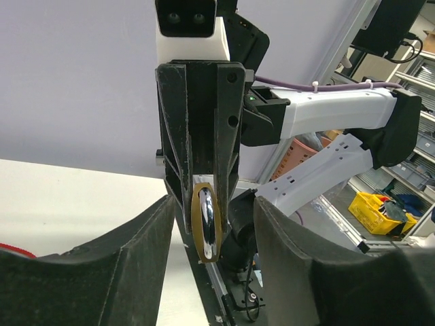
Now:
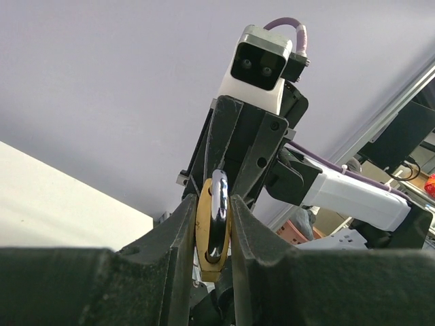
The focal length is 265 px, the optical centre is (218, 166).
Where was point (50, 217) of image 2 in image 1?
[68, 213]
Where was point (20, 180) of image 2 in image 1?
[27, 190]
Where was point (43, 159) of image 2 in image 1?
[42, 160]
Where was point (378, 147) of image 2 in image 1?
[374, 32]
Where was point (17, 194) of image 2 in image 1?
[30, 203]
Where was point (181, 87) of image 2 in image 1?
[139, 42]
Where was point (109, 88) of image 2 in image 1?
[69, 70]
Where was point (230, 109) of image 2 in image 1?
moved
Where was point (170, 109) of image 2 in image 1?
[138, 69]
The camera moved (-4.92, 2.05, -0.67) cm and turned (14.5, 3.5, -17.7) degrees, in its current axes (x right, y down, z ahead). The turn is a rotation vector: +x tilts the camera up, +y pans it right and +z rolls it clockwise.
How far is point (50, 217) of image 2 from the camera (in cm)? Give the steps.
Match in image 1: (68, 213)
Lens distortion: small
With the camera's turn undone = (68, 213) rotated by (-14.5, -3.5, 17.7) degrees = (17, 232)
Shift in x = 17 - 50 = -33 px
Pixels from centre = 17 - 218 = -201 px
Depth = (focal length · move right - pixels from centre · move ahead) / shift = (265 · (-4.92) - (-201) · (-0.67)) / (-33) = (-1303.8 - 134.67) / (-33) = -1438.47 / (-33) = 43.6 cm
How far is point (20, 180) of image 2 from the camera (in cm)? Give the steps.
Match in image 1: (27, 190)
Lens distortion: small
With the camera's turn undone = (27, 190) rotated by (-14.5, -3.5, 17.7) degrees = (-13, 194)
Shift in x = -13 - 20 = -33 px
Pixels from centre = -13 - 218 = -231 px
Depth = (focal length · move right - pixels from centre · move ahead) / shift = (265 · (-4.92) - (-231) · (-0.67)) / (-33) = (-1303.8 - 154.77) / (-33) = -1458.57 / (-33) = 44.2 cm
